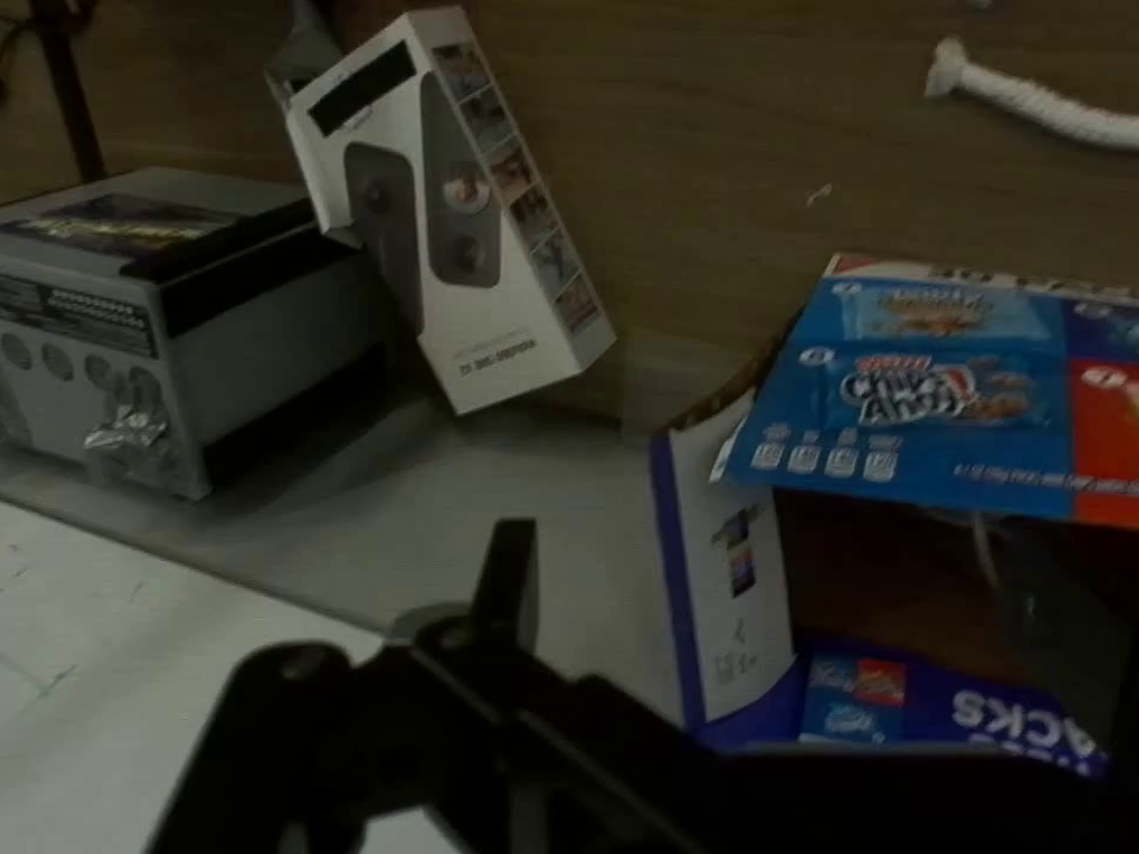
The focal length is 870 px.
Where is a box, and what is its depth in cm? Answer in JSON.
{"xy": [422, 179], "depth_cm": 54.0}
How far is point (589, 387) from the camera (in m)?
0.640
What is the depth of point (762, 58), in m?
0.485
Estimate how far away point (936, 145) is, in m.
0.469
